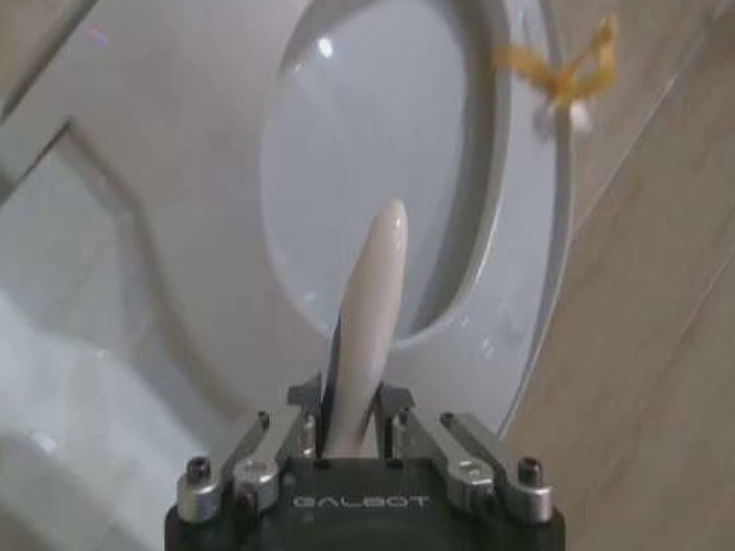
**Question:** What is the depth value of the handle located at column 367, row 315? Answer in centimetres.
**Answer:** 18.5

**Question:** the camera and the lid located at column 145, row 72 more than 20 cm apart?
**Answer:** yes

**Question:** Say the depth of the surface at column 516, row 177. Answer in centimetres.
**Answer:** 47.8

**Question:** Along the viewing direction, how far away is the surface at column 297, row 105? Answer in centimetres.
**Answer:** 40.7

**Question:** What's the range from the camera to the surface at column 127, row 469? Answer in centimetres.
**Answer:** 31.6

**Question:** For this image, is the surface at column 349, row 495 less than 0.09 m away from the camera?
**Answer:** no

